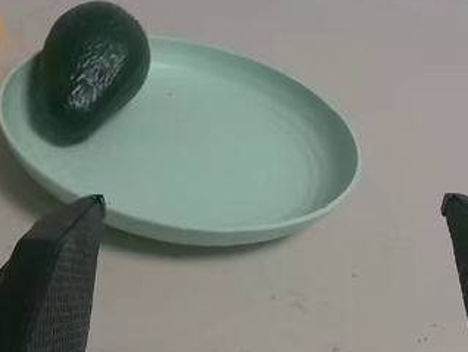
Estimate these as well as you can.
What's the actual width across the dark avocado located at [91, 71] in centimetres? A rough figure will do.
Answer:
about 5 centimeters
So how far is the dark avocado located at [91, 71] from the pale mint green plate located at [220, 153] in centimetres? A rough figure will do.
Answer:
about 8 centimeters
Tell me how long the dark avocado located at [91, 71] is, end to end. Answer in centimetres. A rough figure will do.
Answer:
about 8 centimeters
